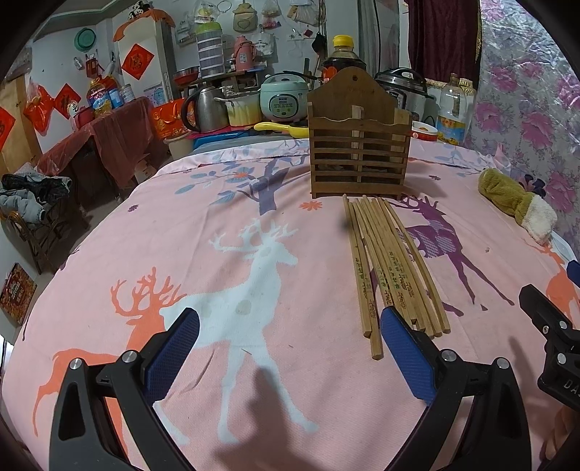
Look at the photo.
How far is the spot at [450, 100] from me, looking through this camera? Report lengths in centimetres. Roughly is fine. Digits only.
50
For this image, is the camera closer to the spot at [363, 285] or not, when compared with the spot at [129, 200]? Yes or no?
yes
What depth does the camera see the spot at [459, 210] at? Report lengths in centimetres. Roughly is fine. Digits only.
28
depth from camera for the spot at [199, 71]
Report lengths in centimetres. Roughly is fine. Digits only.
145
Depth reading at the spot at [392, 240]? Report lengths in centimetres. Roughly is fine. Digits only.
23
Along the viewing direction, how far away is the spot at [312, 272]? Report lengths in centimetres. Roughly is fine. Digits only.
21
